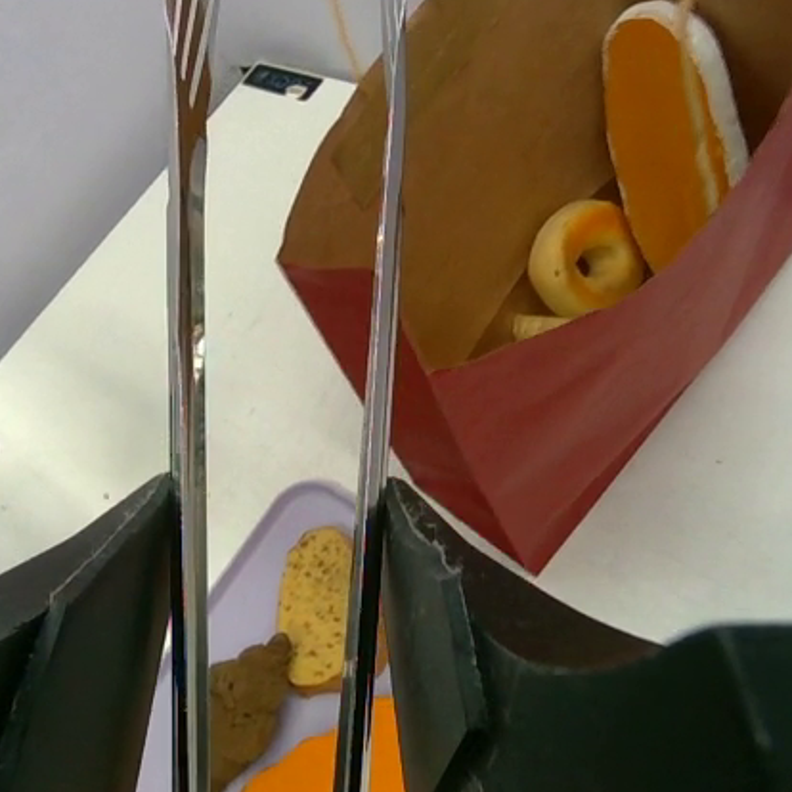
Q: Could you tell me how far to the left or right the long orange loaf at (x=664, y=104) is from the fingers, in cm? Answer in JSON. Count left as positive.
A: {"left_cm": -22.2}
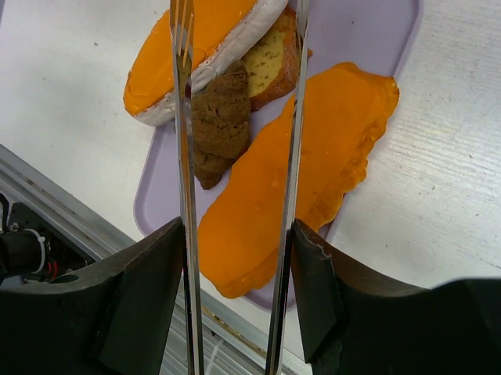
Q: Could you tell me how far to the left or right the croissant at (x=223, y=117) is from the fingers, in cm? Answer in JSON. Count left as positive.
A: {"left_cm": 1.7}
